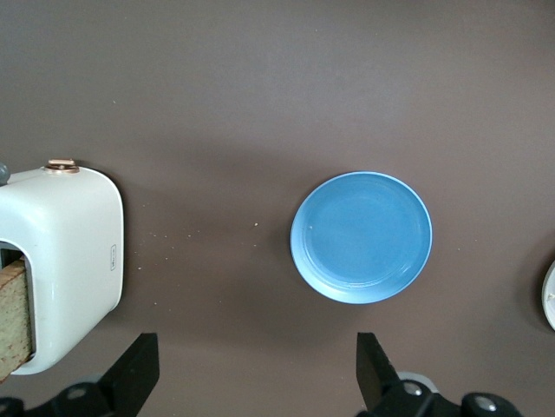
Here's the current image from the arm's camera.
The distance separating the blue plate seen at (361, 230) from the fingertips is 13.9 inches.
The distance separating the white toaster seen at (61, 208) from the fingertips is 12.3 inches.
